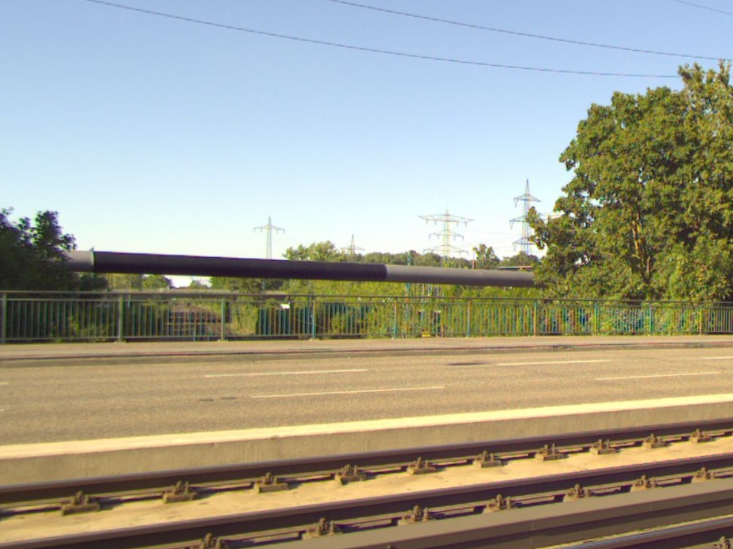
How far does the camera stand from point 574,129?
35.6 m

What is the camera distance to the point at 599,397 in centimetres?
1063

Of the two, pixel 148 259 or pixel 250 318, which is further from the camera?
pixel 148 259

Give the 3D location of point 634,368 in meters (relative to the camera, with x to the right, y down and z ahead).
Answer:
(5.35, 1.81, 14.94)

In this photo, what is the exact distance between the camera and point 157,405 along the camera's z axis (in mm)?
10363

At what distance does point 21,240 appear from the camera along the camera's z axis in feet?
86.1

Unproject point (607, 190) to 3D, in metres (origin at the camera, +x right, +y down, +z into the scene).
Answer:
(10.58, -3.57, 33.21)

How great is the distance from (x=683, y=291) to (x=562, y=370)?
15.9m

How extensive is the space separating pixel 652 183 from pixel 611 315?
566 centimetres

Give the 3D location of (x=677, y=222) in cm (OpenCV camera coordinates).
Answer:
(1410, -228, 3378)

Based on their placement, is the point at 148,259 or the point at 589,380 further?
the point at 148,259

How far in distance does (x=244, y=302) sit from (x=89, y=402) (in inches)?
421

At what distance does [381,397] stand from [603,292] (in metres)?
24.4

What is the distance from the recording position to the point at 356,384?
41.2 feet

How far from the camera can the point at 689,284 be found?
1104 inches

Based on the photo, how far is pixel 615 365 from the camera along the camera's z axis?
15.5 m

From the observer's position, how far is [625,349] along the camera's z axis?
66.4 ft

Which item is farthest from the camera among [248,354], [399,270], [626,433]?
[399,270]

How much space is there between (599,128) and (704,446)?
2975 cm

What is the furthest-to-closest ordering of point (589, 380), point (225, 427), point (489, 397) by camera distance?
point (589, 380) > point (489, 397) > point (225, 427)

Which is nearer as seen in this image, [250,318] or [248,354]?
[248,354]

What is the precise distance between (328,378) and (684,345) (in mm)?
13276

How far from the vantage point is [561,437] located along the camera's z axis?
794 cm
